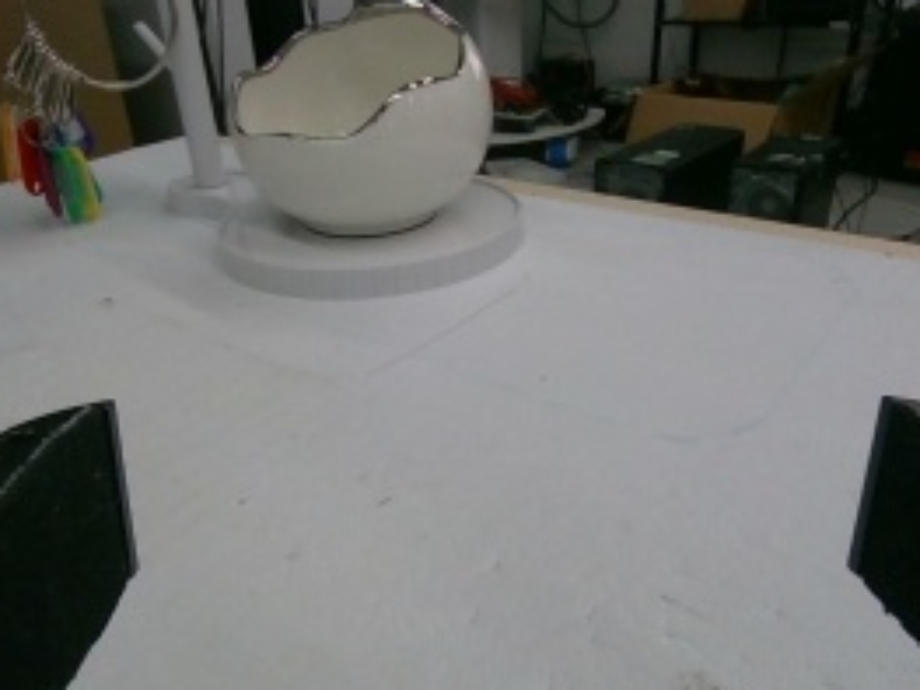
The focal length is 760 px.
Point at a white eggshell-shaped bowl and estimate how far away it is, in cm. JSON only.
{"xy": [309, 110], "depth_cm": 42.7}
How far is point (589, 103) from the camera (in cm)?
332.7
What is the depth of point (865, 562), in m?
0.094
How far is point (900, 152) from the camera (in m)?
2.366
